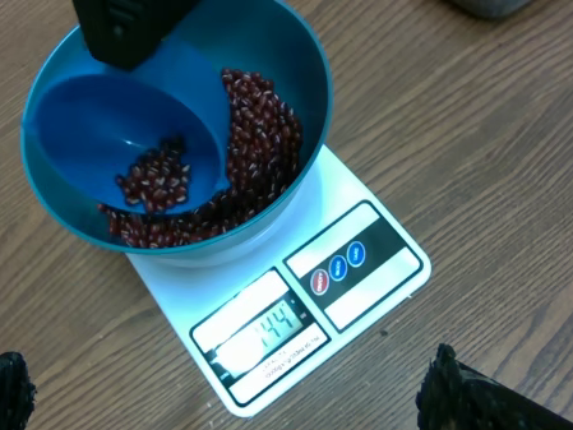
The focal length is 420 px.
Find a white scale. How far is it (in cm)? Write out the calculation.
Location: (267, 304)
Opposite edges: (183, 341), (383, 207)
Span in the image = √((383 - 183)² + (341 - 207)²) = 241 px
True span ≈ 15.2 cm
Depth = focal length × true span / span in the image = 420 × 15.2 / 241 = 26.5 cm
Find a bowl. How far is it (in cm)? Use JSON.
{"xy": [253, 36], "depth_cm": 25.6}
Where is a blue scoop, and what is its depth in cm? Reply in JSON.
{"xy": [118, 106], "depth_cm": 18.4}
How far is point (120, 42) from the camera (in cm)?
13.2
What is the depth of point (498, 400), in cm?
7.3
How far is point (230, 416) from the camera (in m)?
0.255
